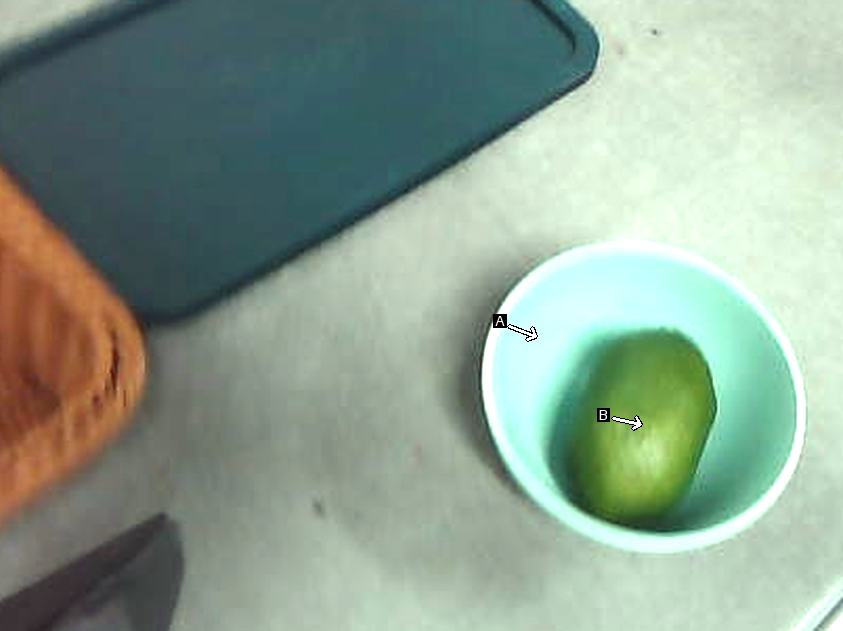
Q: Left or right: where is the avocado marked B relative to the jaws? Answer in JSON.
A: {"answer": "right"}
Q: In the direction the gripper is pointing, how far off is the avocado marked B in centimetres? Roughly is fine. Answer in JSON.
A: {"answer_cm": 21}
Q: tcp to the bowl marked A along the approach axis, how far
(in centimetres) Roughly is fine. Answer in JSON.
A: {"answer_cm": 25}
